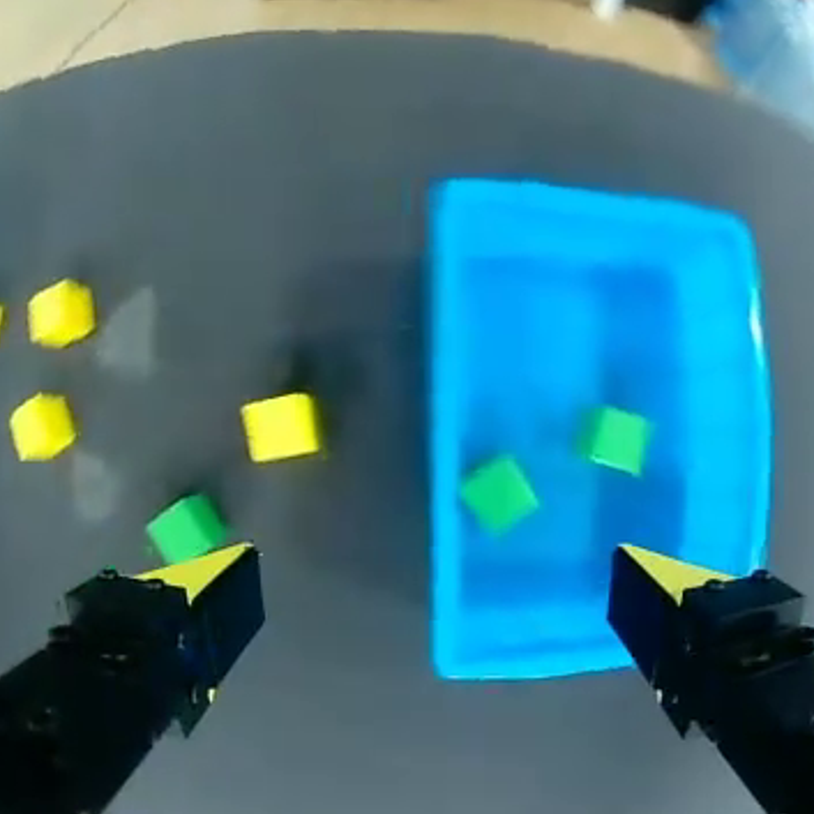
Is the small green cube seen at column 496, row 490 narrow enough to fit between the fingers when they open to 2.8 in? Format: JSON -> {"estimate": true}
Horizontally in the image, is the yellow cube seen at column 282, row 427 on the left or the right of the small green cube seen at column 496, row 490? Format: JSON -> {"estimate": "left"}
